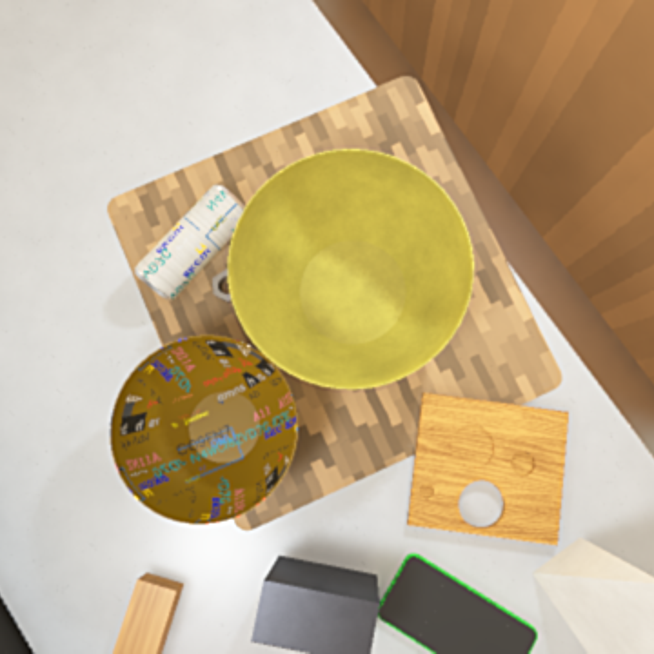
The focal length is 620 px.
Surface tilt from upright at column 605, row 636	19°
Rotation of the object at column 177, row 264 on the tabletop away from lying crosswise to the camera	48°
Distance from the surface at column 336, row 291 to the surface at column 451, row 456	224 millimeters
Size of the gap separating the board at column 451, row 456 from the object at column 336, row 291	55 millimeters
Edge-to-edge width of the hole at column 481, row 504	50 millimeters
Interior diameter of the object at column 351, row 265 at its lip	231 millimeters
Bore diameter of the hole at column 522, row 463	26 millimeters
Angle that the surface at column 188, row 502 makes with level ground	64°
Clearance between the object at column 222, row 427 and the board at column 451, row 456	138 millimeters
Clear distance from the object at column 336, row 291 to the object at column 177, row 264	46 millimeters
